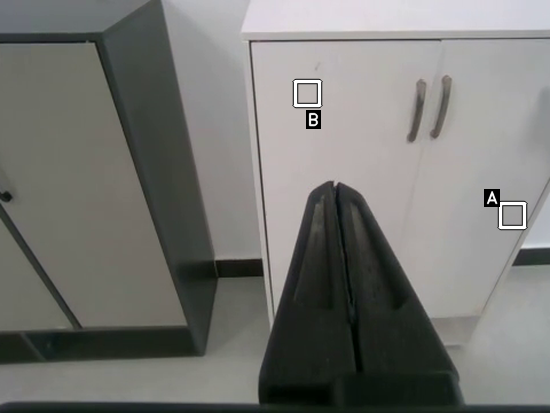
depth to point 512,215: 25.5 in
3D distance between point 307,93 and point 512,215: 17.1 in
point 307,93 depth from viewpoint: 20.5 in
